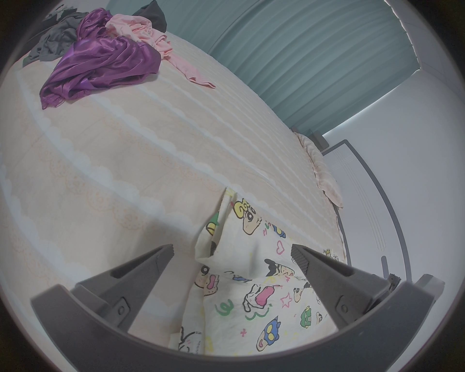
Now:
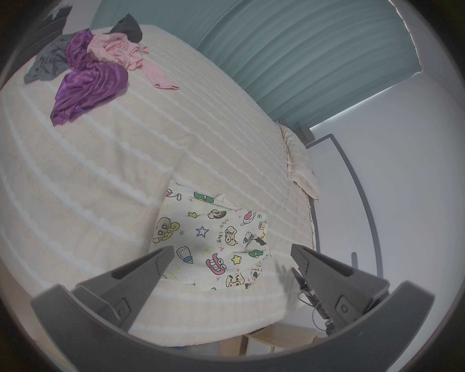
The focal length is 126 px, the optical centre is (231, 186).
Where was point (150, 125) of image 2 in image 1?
[199, 123]
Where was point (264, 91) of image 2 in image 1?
[277, 100]
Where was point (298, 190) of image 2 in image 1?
[326, 199]
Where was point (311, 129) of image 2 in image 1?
[324, 136]
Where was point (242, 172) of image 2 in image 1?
[295, 186]
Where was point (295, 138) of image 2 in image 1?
[313, 145]
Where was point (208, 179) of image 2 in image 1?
[276, 197]
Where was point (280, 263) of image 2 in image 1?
hidden
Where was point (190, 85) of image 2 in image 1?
[222, 87]
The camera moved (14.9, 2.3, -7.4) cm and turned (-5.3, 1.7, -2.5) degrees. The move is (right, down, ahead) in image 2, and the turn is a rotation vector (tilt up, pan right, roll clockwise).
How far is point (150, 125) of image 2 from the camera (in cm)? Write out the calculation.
In image 1: (199, 123)
Lens distortion: too large to triangulate
Depth by eye ≈ 26.3 cm
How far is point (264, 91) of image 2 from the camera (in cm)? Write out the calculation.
In image 1: (277, 100)
Lens distortion: too large to triangulate
Depth by eye ≈ 114.7 cm
